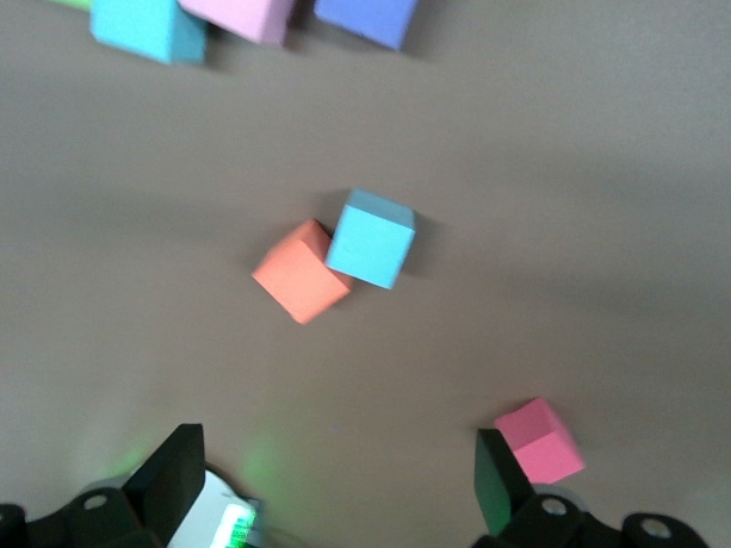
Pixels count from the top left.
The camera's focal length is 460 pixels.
What distance is point [497, 410] from the camera at?
Approx. 52.5 centimetres.
How far is point [262, 372] from where the picture was taken?
Approx. 53.1 centimetres.
How far back is point [180, 399] relative to point [553, 109], as seen by the camera?
Approx. 16.4 centimetres.
What is the distance between the camera and point [460, 485]?
Approx. 57.7 centimetres.
